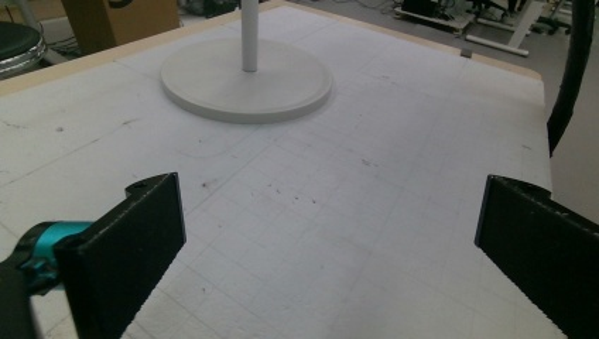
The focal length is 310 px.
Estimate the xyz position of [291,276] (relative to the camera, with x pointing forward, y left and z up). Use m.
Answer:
(0.199, 0.005, -0.069)

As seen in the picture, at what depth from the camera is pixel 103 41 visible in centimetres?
146.6

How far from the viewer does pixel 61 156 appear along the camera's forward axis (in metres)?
0.256

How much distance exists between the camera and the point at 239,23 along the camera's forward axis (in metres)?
0.551

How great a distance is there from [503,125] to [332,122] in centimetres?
22.3

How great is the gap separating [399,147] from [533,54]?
304.7cm

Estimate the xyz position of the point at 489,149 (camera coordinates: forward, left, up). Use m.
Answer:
(0.339, -0.211, 0.023)

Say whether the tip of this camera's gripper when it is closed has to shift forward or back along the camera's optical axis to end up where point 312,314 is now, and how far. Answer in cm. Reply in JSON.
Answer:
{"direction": "forward", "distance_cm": 7.0}

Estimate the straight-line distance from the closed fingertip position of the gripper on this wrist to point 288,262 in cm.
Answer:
11.0

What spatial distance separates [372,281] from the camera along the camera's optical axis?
20.3 centimetres

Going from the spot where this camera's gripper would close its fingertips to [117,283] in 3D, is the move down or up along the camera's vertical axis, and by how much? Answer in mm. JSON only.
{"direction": "down", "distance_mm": 17}

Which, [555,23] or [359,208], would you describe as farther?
[555,23]

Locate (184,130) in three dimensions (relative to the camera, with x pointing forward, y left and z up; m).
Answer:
(0.301, 0.113, 0.038)

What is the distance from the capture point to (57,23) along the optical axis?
1.885 m

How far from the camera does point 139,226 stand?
0.238 feet

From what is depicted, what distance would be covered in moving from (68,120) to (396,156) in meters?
0.321

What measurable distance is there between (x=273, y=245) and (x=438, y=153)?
0.682 ft

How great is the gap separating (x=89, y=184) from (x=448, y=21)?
329.6 cm

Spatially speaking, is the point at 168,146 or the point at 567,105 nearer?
the point at 168,146

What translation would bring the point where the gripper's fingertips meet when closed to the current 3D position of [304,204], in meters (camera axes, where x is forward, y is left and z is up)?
(0.134, 0.006, -0.020)

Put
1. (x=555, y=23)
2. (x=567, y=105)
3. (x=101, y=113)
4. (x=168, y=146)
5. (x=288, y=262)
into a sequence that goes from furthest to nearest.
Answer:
(x=555, y=23) → (x=567, y=105) → (x=101, y=113) → (x=168, y=146) → (x=288, y=262)

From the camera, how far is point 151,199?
78mm

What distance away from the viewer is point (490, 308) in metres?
0.198

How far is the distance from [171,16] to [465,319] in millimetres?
1801

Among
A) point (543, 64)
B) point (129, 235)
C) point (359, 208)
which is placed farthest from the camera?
point (543, 64)

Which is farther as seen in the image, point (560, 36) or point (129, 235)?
point (560, 36)

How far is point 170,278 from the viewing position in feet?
0.618
